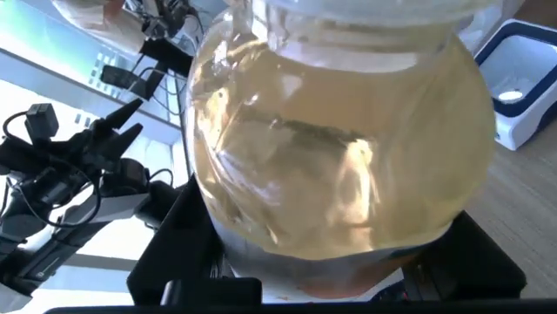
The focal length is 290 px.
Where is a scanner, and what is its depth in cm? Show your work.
Location: (518, 83)
Edge pixels: (516, 19), (516, 149)
Apparent size = 149 − 19 = 130 px
True size ≈ 14.9 cm
Distance from the camera = focal length × true size ÷ apparent size = 290 × 14.9 ÷ 130 = 33.2 cm
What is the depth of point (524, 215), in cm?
31.1
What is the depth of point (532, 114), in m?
0.295
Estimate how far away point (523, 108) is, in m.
0.297
